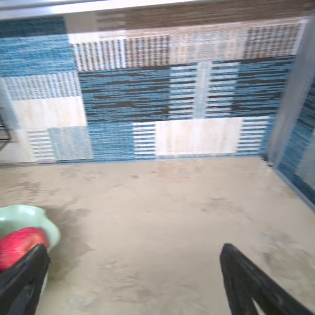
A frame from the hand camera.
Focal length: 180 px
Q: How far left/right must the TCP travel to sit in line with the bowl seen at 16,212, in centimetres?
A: 22.1 cm left.
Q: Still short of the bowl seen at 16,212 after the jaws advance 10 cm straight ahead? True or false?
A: True.
